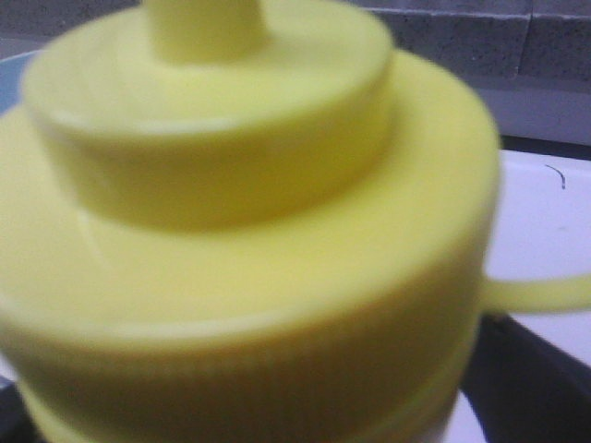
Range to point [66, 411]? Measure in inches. 2.9 inches
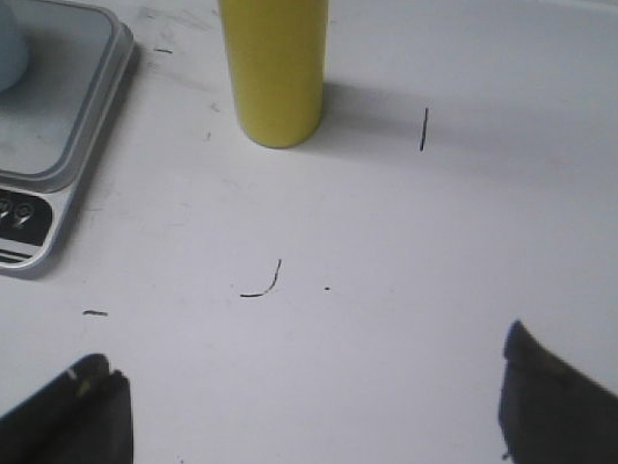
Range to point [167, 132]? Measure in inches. 16.5 inches
